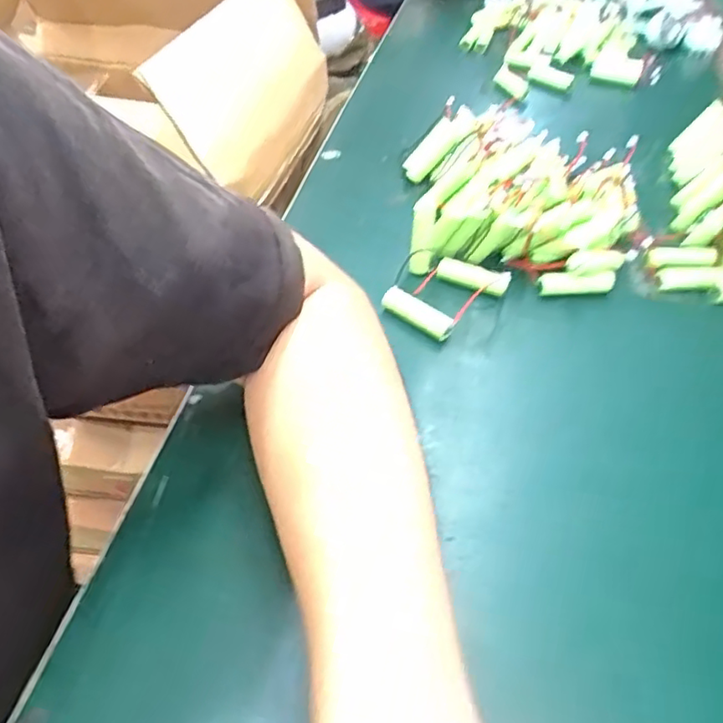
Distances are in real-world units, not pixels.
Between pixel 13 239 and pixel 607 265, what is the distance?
37.5 cm

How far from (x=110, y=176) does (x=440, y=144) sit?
0.356 metres

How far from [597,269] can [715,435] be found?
13.4cm

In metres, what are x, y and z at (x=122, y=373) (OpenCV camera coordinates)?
(-0.098, 0.005, 0.256)

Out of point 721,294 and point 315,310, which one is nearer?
point 315,310

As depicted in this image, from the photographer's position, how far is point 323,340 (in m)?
0.297

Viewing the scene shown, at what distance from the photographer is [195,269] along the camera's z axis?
25.0 cm

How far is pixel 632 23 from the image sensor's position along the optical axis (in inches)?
32.57

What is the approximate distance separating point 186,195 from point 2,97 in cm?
7.5

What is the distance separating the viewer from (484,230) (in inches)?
17.43

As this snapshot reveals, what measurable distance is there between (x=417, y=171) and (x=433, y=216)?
95 millimetres

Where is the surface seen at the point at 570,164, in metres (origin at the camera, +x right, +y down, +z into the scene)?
(0.167, -0.158, 0.498)

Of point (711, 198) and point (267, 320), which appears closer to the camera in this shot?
point (267, 320)

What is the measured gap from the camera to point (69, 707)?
10.28 inches

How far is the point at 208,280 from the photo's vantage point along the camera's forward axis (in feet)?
0.835

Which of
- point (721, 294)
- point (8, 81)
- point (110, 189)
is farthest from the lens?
point (721, 294)

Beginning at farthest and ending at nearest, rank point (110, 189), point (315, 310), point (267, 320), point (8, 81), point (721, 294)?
point (721, 294)
point (315, 310)
point (267, 320)
point (110, 189)
point (8, 81)

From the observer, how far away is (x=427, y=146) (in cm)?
52.1

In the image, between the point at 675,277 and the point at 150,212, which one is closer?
the point at 150,212

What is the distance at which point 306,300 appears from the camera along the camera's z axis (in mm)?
302

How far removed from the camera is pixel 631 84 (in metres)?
0.708

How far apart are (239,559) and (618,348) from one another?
28.0cm

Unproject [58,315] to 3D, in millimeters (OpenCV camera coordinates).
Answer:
(-106, -16, 218)
